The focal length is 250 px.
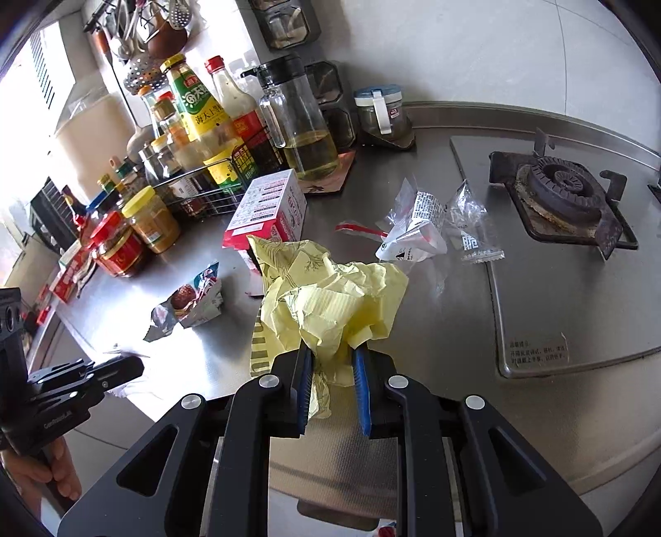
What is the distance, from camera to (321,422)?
153 mm

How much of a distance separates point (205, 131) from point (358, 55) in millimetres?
335

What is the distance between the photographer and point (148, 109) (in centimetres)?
31.3

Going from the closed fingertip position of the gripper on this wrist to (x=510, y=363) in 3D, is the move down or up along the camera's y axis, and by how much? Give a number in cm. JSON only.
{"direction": "down", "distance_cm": 2.5}

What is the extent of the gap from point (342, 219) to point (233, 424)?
26.0cm

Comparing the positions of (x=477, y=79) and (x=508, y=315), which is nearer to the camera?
(x=508, y=315)

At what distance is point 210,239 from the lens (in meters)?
0.351

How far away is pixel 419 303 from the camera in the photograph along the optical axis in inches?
7.66

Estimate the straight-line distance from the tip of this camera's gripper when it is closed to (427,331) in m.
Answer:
0.087

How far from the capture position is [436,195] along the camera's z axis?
27.9 cm

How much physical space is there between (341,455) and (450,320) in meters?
0.126

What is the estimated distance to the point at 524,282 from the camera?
163 mm

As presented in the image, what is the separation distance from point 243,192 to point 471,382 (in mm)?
357

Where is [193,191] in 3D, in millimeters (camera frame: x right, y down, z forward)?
(-231, -134, 370)

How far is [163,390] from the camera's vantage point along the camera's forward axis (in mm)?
197

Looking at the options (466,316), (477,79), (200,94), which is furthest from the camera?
(477,79)

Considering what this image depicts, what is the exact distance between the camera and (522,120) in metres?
0.336

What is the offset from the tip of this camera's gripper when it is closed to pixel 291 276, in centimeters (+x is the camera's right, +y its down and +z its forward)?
(-2.2, -3.4, 1.1)

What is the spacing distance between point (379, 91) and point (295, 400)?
419 millimetres

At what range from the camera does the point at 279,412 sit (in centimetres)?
6.8

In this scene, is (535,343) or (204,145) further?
(204,145)

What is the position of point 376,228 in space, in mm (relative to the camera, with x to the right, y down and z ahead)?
(50, -46, 266)

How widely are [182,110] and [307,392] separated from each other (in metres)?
0.356

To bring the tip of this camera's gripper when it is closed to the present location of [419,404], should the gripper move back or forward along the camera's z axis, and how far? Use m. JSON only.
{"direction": "back", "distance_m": 0.062}

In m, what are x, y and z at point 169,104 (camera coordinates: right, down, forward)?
(-0.237, -0.246, 0.257)

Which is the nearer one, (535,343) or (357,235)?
(535,343)

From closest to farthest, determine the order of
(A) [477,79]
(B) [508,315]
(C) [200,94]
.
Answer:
(B) [508,315] → (C) [200,94] → (A) [477,79]
